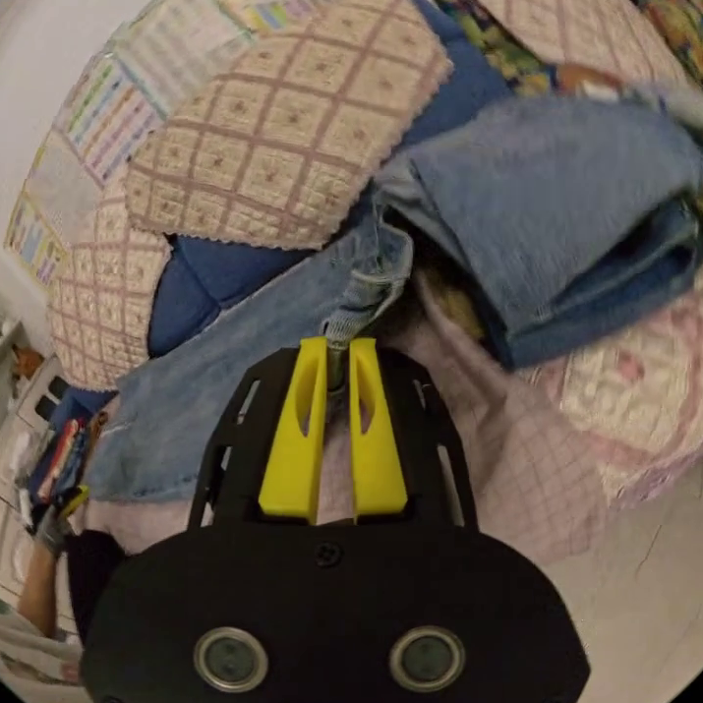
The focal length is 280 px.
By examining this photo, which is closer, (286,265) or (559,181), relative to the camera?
(559,181)

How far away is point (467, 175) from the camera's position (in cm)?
26.1

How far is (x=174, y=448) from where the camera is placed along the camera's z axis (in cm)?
58.8

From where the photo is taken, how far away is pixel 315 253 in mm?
857

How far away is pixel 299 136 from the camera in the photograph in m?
0.646

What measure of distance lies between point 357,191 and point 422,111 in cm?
31.0

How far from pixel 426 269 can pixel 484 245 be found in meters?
0.216

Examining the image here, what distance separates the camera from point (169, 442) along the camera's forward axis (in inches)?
24.28

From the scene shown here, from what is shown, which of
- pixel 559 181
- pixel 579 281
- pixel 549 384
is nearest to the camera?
pixel 559 181

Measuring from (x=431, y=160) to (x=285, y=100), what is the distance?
65.8 cm

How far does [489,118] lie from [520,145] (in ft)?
0.889

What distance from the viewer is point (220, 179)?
72.0 centimetres

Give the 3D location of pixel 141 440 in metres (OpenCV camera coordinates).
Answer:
(-0.671, 0.290, 0.703)

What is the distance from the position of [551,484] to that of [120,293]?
1439 mm

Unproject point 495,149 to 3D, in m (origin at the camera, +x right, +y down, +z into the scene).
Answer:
(0.184, -0.255, 0.266)

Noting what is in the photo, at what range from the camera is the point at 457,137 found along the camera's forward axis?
359mm

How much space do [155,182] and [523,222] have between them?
1.164 meters

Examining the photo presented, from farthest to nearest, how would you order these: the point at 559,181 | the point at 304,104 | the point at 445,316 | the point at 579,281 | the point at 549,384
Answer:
1. the point at 304,104
2. the point at 445,316
3. the point at 549,384
4. the point at 579,281
5. the point at 559,181

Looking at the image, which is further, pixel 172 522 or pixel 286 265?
pixel 286 265

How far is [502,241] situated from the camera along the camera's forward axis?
22.3 cm

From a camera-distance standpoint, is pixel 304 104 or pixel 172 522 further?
pixel 304 104

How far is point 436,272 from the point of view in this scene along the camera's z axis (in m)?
0.431

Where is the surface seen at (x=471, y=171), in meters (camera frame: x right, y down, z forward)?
(0.139, -0.207, 0.260)
